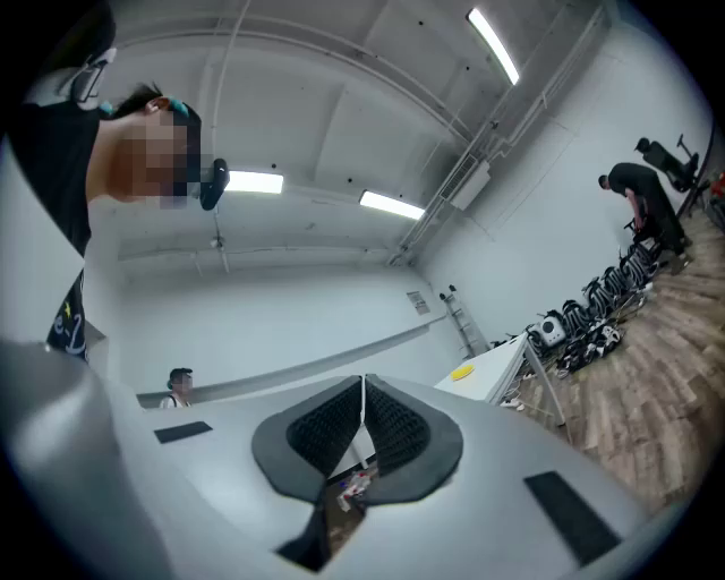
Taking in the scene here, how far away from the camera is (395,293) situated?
341.4 cm

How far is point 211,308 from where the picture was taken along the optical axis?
5.928 ft

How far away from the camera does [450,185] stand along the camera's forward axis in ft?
8.356

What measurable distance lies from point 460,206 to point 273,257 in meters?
3.501

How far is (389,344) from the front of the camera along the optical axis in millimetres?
2734

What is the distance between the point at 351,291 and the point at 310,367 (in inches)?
56.36

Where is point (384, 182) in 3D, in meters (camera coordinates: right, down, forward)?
(0.357, -1.761, 2.550)

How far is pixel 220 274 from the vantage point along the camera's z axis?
2.127 metres

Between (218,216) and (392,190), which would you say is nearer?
(218,216)

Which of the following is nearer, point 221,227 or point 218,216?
point 218,216

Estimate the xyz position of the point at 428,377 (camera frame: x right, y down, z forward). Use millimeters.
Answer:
(1127, 1519, 2637)

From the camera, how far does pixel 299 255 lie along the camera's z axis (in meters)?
2.692

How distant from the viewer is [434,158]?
242.6cm

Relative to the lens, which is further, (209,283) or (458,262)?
(458,262)

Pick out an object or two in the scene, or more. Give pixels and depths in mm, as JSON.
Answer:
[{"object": "plate", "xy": [462, 370], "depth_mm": 990}]

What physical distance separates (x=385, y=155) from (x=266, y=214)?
1.941 m

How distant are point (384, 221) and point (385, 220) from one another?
33 millimetres

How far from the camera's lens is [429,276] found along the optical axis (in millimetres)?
4041
